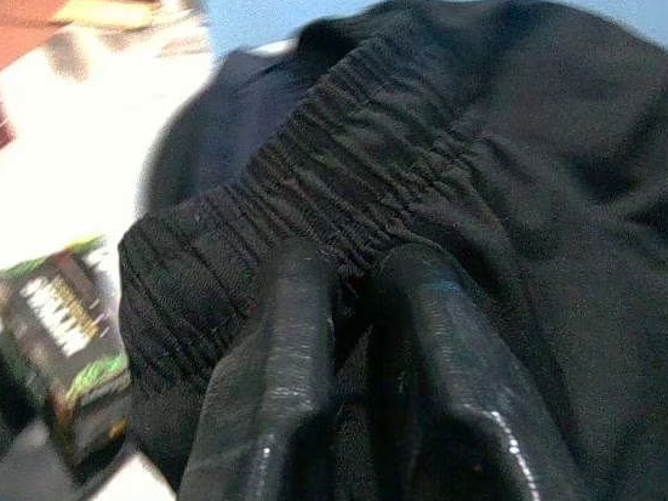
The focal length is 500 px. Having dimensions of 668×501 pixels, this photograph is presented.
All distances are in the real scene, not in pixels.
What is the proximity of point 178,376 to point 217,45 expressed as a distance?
0.319 metres

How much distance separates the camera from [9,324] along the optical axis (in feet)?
2.050

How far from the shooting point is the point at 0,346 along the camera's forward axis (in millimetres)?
632

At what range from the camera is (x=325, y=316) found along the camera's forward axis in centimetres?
6.8

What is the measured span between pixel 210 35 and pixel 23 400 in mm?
574

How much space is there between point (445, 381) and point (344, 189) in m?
0.063

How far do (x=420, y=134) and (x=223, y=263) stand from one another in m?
0.058

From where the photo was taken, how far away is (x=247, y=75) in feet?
0.772

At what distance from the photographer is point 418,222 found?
0.367ft

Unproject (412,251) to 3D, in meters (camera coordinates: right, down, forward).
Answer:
(0.015, 0.000, 0.094)

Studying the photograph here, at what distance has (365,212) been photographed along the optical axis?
11.1cm

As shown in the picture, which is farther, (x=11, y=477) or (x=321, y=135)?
(x=11, y=477)

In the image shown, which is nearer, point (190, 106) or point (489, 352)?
point (489, 352)

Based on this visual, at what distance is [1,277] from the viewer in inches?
26.06

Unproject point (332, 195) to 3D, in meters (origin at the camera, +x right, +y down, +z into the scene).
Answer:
(0.000, -0.013, 0.113)

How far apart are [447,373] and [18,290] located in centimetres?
74.8

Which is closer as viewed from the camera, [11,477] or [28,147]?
[11,477]

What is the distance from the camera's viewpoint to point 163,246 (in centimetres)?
11.2

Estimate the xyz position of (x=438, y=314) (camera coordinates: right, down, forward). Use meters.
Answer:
(0.014, 0.009, 0.068)

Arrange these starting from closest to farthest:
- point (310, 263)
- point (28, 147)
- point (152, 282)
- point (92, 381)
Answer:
1. point (310, 263)
2. point (152, 282)
3. point (92, 381)
4. point (28, 147)

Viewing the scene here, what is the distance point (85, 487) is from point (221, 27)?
2.040 ft

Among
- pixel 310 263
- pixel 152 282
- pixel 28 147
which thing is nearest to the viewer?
pixel 310 263

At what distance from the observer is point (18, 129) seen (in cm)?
116.3
